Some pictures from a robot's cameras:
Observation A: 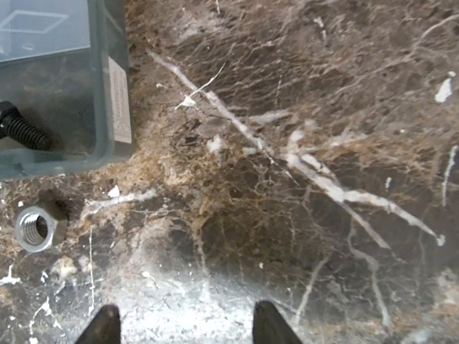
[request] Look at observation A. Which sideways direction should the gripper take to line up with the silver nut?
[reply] left
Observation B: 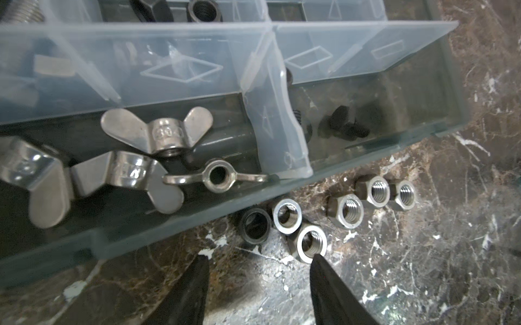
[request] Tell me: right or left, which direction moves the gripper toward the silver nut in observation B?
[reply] right
